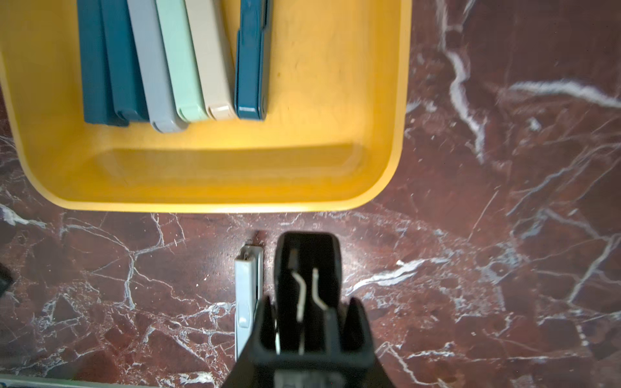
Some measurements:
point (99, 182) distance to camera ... 25.2 cm
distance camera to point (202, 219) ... 27.9 cm
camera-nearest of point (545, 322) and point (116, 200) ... point (116, 200)
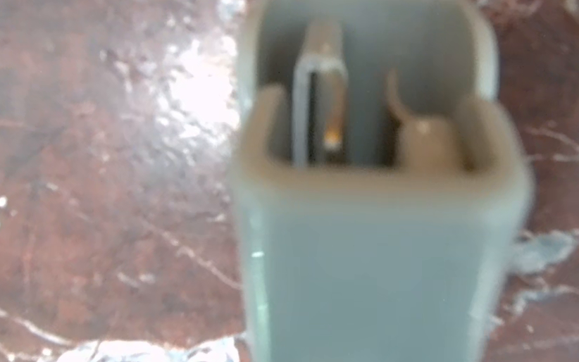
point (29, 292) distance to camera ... 11.3 cm
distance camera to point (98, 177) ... 8.9 cm
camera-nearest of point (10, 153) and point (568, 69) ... point (568, 69)
